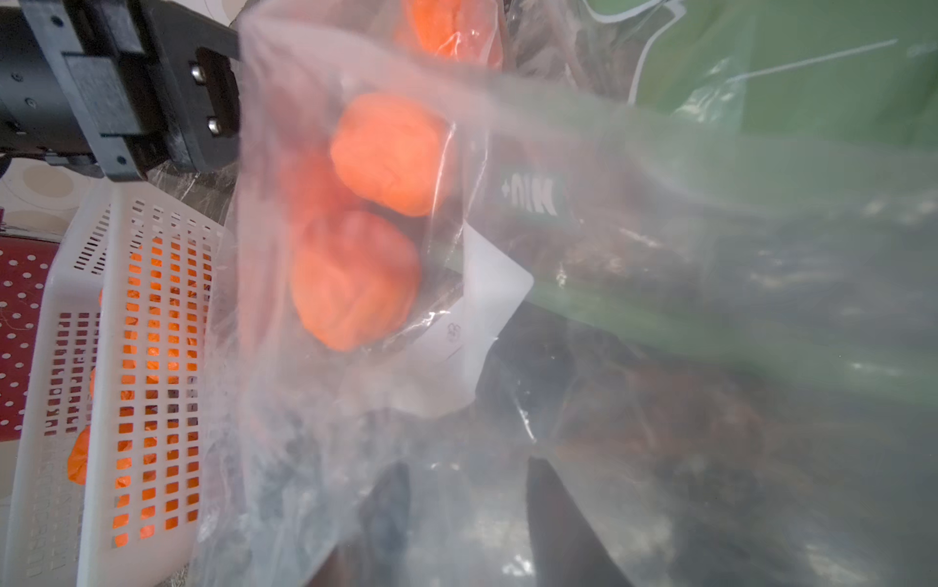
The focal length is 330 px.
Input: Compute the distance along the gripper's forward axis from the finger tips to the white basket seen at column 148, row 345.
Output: 14.1 cm from the fingertips.
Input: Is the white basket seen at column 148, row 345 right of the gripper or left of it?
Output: Left, I think.
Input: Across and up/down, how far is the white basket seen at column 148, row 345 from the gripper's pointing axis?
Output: Go 24.5 cm to the left and 5.7 cm down.
